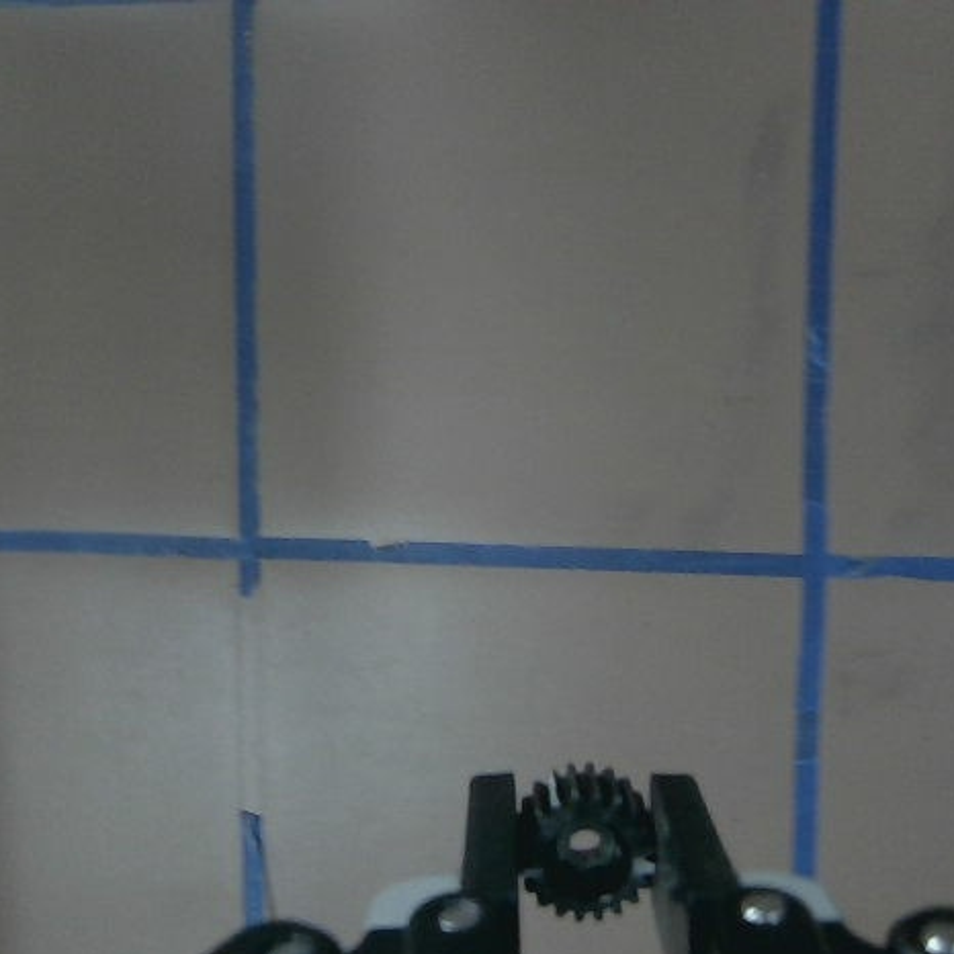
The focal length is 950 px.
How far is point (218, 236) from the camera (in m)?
0.42
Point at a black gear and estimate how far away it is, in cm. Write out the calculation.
Pixel: (586, 828)
Edge pixels: (577, 769), (596, 918)
Apparent size = √((596 − 577)² + (918 − 769)²) = 150 px
Actual size ≈ 2.2 cm
Depth = focal length × actual size ÷ apparent size = 950 × 2.2 ÷ 150 = 13.9 cm
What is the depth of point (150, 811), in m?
0.45
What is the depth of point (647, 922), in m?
0.43
